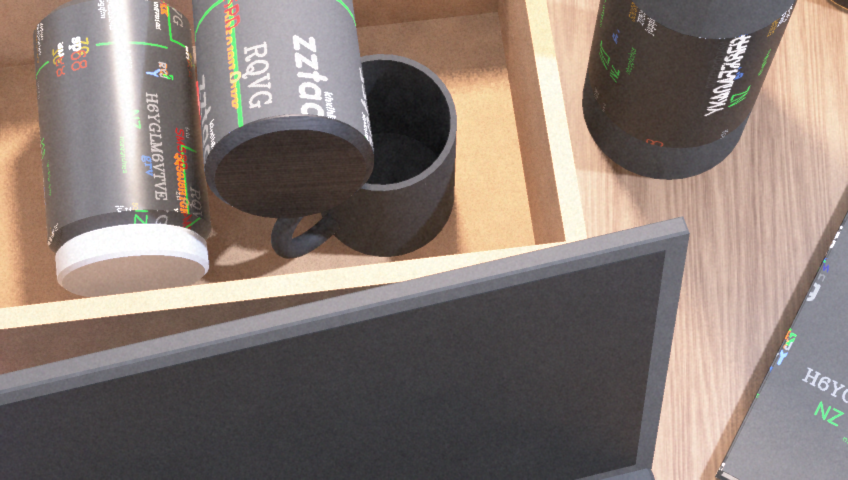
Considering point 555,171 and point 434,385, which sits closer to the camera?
point 434,385

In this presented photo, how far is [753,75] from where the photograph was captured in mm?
779

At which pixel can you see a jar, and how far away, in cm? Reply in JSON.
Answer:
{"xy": [121, 147], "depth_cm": 76.3}

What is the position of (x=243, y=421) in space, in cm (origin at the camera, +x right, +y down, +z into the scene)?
(-7.2, 7.2, 66.4)

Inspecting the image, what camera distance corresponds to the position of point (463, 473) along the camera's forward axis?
0.756 m

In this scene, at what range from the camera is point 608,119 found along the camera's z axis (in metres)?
0.843

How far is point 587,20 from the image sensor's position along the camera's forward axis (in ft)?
2.973

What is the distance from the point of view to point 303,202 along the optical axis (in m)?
0.742

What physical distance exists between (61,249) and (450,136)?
188 millimetres

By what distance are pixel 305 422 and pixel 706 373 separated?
246 millimetres

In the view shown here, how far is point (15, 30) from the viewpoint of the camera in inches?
33.82

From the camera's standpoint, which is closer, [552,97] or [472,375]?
[472,375]

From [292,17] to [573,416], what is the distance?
21.4cm

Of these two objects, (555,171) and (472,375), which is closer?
(472,375)

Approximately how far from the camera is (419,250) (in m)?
0.854

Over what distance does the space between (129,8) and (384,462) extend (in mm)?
247

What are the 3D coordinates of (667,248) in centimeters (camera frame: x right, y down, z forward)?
(9.2, 0.3, 63.0)

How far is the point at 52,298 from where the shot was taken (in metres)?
0.845
